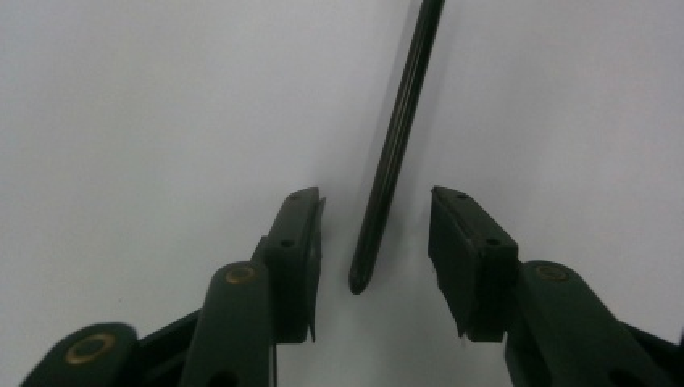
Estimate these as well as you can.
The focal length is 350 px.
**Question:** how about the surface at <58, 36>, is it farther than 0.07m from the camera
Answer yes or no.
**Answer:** Yes

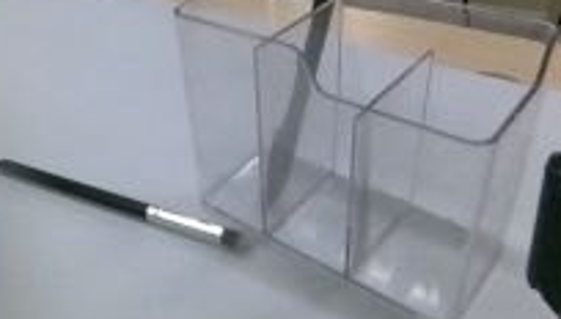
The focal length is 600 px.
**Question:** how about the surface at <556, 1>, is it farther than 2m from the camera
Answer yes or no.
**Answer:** No

